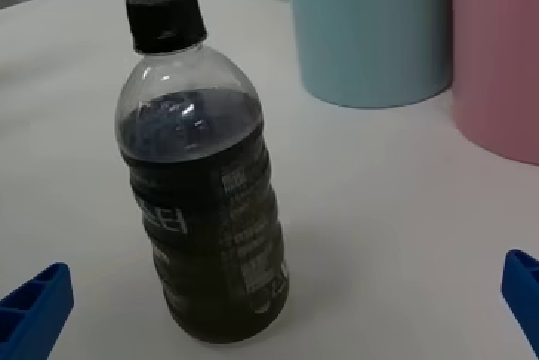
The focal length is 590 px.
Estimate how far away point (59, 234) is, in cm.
40.6
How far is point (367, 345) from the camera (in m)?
0.297
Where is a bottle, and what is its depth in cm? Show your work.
Position in the image: (202, 168)
Opposite edges: (131, 179), (266, 146)
Span in pixels = √((266 - 131)² + (179 - 146)²) = 139 px
Real span ≈ 6.4 cm
Depth = focal length × real span / span in pixels = 590 × 6.4 / 139 = 27.2 cm
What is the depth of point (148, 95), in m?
0.250
